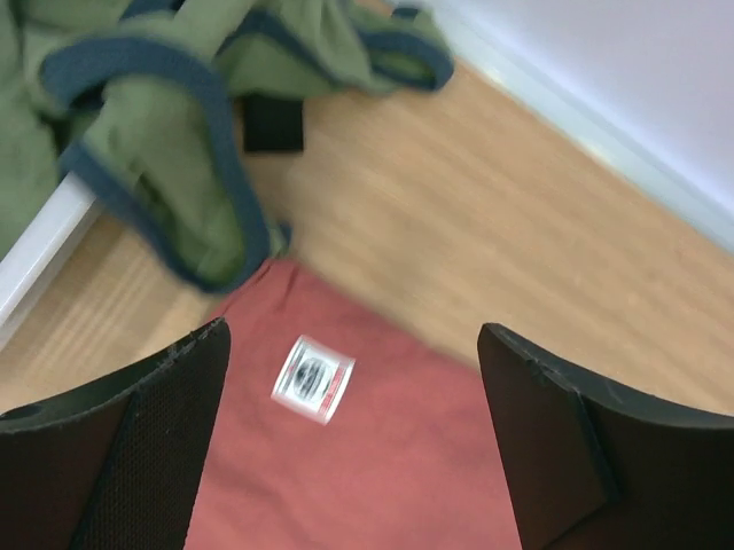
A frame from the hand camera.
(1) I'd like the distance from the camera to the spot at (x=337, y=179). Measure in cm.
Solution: The spot at (x=337, y=179) sits about 30.0 cm away.
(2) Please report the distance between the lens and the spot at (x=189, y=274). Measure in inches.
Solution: The camera is 10.7 in from the spot at (x=189, y=274).
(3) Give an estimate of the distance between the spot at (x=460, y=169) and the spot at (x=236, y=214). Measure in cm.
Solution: roughly 15.8 cm
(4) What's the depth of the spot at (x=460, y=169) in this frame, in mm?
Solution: Roughly 313 mm from the viewpoint.
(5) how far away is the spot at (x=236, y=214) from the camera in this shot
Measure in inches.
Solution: Maybe 9.6 in.
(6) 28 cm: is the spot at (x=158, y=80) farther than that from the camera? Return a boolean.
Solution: False
